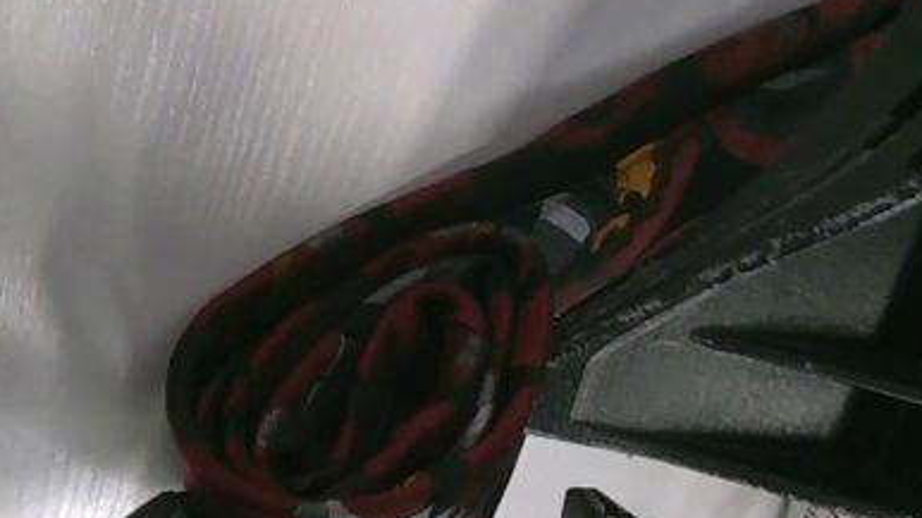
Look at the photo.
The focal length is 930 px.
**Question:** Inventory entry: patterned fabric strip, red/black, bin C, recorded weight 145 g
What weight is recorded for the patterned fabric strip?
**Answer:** 145 g

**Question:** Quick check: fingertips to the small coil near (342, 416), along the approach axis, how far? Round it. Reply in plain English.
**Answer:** Around 1 cm to go.

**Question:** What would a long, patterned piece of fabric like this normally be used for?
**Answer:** Patterned fabric like this is normally used for making clothing, accessories or straps.

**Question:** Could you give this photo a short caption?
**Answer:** A patterned strip of red and black material lies coiled between a pale ribbed surface and a dark ridged part.

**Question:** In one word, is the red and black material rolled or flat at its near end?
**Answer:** Rolled

